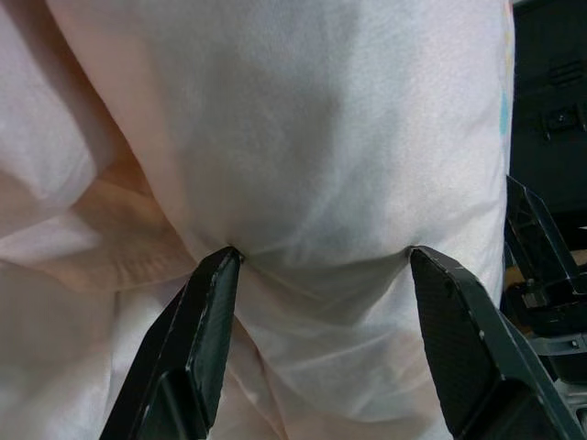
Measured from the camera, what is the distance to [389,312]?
0.364 feet

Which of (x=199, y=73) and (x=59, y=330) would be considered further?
(x=59, y=330)

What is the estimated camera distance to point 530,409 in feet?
0.206

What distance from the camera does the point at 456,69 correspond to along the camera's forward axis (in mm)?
83

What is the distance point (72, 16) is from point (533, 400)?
104mm

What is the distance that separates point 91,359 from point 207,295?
0.087 metres

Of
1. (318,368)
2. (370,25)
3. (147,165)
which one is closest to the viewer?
(370,25)

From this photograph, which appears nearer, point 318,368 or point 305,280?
point 305,280

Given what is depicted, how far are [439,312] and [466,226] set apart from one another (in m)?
0.038

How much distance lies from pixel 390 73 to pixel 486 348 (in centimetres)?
5.5

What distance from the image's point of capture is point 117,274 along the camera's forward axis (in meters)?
0.131

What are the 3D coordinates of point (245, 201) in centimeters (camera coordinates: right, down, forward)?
(-1.2, -0.4, 8.6)

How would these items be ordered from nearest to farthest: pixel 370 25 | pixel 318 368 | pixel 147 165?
pixel 370 25 < pixel 147 165 < pixel 318 368

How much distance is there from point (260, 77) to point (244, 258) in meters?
0.050

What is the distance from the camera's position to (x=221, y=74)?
7.0 cm

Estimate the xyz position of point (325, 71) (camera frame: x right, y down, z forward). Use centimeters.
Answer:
(0.5, -2.7, 6.8)

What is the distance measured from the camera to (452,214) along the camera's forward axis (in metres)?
0.106

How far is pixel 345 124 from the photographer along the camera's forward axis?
0.073m

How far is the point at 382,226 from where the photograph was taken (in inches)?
3.61

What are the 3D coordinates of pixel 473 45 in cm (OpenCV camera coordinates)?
(4.0, -3.9, 8.4)

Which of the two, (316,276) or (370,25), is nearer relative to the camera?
(370,25)

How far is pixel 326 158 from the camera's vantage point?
0.250 ft
